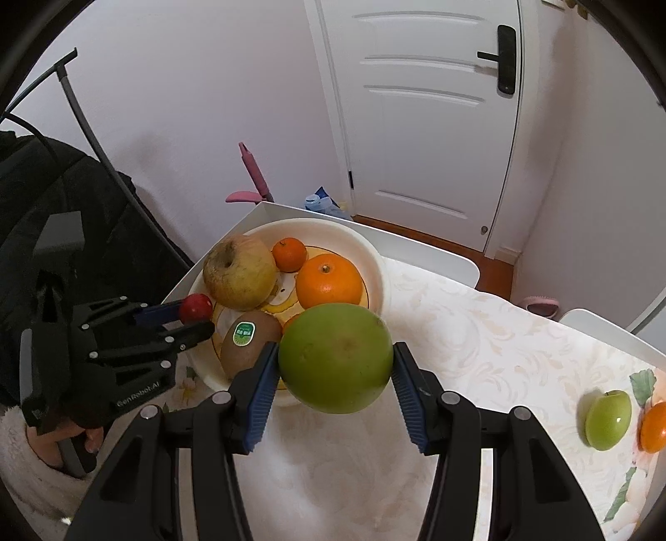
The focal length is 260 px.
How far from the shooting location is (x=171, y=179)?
54.9 cm

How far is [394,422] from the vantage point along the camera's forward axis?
0.168m

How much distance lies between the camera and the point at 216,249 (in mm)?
214

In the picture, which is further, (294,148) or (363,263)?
(294,148)

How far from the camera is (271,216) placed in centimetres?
30.9

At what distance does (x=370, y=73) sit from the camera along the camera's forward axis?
748 millimetres

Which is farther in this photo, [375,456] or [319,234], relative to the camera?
[319,234]

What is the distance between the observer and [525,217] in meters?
0.862

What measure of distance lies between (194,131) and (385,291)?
699mm

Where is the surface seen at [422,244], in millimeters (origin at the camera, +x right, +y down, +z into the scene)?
(79, -36, 218)

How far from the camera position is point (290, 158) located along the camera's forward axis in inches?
36.31

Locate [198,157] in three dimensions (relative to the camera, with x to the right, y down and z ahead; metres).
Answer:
(-0.390, -0.364, 0.596)

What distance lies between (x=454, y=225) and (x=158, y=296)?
1.235m

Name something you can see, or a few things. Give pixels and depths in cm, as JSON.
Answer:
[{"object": "green fruit", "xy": [335, 357], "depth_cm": 9.5}]

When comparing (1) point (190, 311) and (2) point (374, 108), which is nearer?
(1) point (190, 311)

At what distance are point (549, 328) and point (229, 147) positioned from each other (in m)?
0.865

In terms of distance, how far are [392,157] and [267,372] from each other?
115.9 centimetres

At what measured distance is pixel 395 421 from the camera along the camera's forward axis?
168 mm
